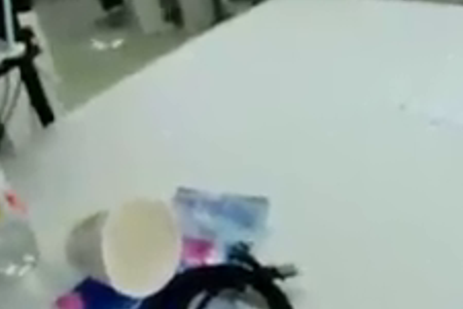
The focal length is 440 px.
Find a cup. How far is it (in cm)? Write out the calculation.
Pixel: (126, 244)
Endpoints: (123, 204), (123, 293)
Span in the image = 293 - 204 = 89 px
Actual span ≈ 6.2 cm
Depth = focal length * actual span / span in the image = 440 * 6.2 / 89 = 30.7 cm
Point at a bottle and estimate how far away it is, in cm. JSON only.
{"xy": [9, 242], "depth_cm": 39.0}
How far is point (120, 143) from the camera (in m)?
0.605
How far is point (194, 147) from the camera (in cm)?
55.1
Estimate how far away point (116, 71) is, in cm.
320.5
